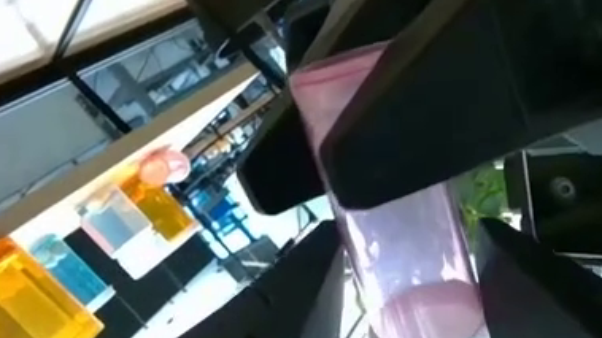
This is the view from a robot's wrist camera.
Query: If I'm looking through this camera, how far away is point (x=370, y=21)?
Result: about 11.7 centimetres
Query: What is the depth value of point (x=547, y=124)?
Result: about 8.7 centimetres
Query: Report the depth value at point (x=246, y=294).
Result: about 7.3 centimetres
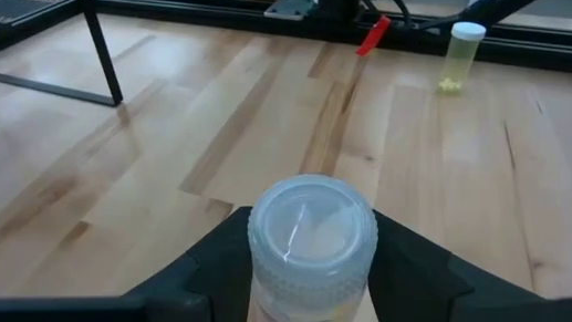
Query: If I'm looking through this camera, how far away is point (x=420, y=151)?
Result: about 27.9 centimetres
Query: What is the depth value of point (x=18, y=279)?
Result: about 19.0 centimetres
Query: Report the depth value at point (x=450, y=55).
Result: about 32.6 centimetres
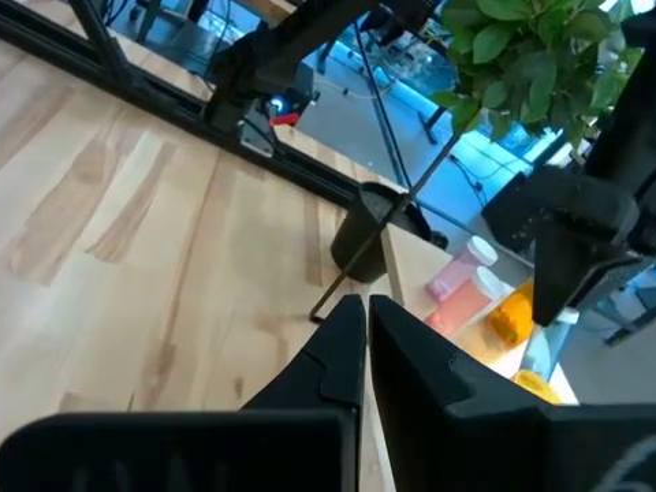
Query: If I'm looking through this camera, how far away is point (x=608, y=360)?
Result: about 313.2 centimetres
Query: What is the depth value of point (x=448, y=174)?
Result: about 409.0 centimetres
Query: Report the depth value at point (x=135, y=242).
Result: about 43.9 centimetres
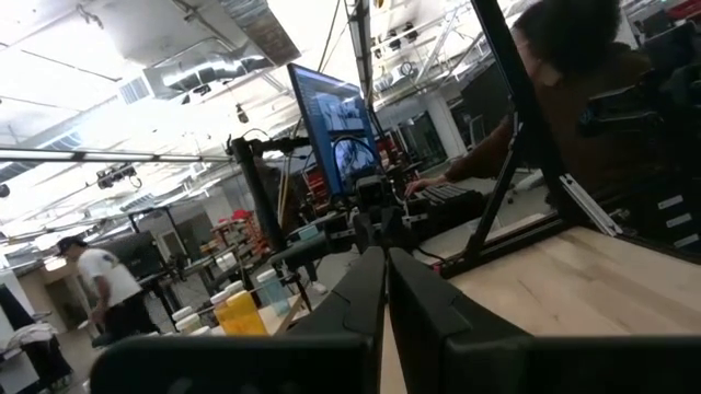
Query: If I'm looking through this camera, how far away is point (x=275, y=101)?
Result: about 404.3 centimetres
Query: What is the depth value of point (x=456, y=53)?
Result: about 414.0 centimetres
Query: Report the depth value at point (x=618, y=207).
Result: about 70.5 centimetres
